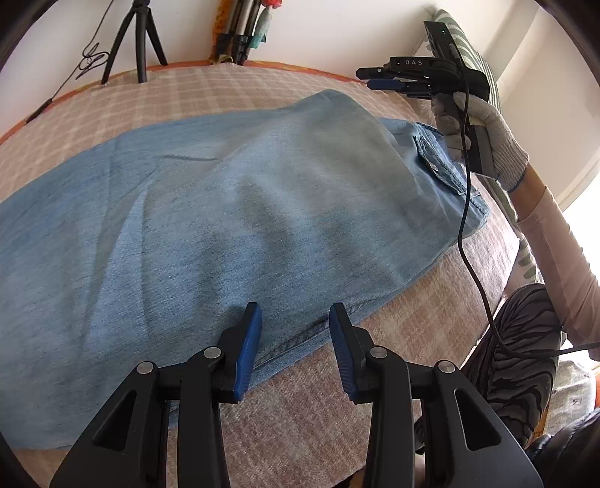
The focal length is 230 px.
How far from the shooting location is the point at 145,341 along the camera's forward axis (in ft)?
0.311

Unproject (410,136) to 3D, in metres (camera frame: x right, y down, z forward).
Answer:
(0.173, -0.171, 0.288)

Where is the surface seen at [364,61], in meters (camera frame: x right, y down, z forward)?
(0.199, -0.543, 0.480)

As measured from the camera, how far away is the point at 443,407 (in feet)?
0.152

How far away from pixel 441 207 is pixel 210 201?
0.239 metres

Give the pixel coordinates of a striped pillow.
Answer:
(469, 49)

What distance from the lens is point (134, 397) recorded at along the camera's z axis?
1.94 inches

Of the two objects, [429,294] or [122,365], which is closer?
[122,365]

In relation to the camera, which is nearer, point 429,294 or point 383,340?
point 383,340

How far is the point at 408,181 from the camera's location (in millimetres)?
224

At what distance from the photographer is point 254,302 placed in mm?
116

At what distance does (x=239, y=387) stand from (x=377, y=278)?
124 millimetres

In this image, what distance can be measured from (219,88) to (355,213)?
264 millimetres

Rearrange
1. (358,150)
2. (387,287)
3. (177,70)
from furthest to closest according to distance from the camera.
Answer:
(177,70), (358,150), (387,287)

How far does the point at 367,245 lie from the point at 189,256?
0.126 metres

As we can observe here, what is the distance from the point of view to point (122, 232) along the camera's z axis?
115 millimetres

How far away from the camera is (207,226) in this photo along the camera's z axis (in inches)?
5.44

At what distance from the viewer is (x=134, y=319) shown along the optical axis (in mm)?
97
